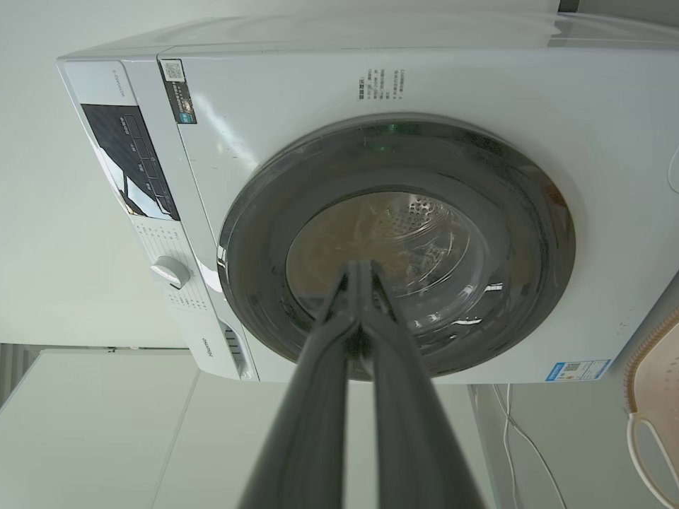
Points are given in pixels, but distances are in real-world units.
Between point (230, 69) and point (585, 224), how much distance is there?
0.474 m

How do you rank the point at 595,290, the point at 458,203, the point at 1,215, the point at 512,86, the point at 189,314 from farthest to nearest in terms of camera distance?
the point at 1,215 → the point at 189,314 → the point at 595,290 → the point at 458,203 → the point at 512,86

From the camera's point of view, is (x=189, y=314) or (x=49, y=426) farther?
(x=49, y=426)

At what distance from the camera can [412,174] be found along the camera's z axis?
392 millimetres

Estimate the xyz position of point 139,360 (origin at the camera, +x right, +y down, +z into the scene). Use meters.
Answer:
(-0.845, 0.450, 1.503)

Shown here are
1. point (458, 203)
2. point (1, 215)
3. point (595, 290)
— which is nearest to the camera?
point (458, 203)

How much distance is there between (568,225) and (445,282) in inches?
8.59

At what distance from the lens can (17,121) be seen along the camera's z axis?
976 millimetres

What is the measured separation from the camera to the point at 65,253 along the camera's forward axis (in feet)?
4.184

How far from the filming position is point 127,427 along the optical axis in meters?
1.241

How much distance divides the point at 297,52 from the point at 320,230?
23.1 cm

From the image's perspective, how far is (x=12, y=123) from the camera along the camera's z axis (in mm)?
979

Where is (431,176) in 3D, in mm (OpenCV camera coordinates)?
(104, -89, 391)

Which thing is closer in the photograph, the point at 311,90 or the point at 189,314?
the point at 311,90

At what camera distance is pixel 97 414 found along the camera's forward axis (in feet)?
4.302

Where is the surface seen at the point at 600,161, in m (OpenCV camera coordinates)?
(0.310, -0.111, 0.394)

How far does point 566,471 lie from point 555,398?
181 mm

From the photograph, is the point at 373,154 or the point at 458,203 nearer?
the point at 373,154

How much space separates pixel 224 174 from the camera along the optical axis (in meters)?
0.433

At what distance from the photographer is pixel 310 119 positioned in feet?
1.244

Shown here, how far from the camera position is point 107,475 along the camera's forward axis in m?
1.106

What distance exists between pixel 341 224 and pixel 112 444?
124.4 cm

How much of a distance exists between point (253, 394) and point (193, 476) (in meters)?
0.305
